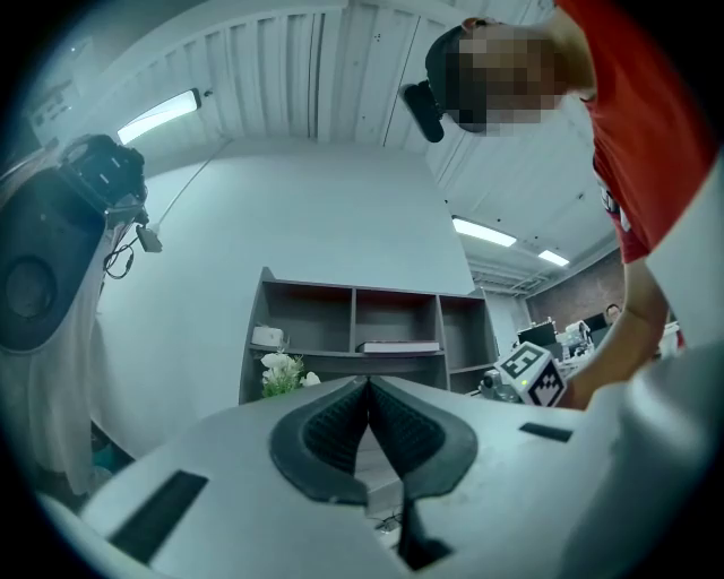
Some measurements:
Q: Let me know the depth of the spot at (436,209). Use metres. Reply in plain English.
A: 1.067 m from the camera.
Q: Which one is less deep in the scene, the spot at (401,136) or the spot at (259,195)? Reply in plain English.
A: The spot at (259,195) is closest.
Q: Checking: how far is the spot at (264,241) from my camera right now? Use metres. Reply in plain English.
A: About 0.742 m.
